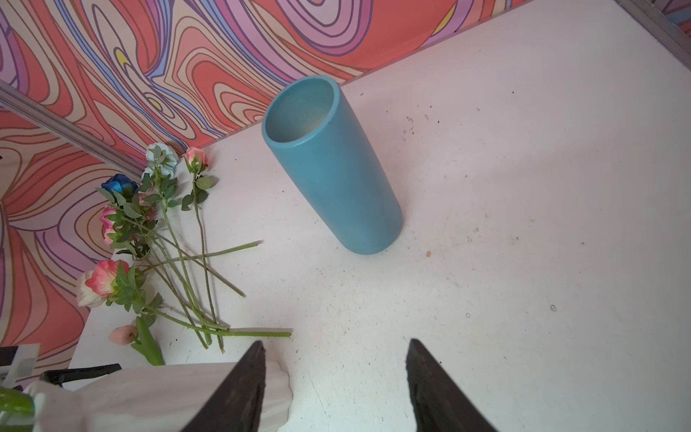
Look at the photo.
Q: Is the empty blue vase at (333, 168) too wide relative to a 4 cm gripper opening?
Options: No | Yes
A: Yes
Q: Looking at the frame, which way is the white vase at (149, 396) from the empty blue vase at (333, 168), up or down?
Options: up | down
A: down
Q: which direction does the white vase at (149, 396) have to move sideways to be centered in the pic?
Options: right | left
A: right
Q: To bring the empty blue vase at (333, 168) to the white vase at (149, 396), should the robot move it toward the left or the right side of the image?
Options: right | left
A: left
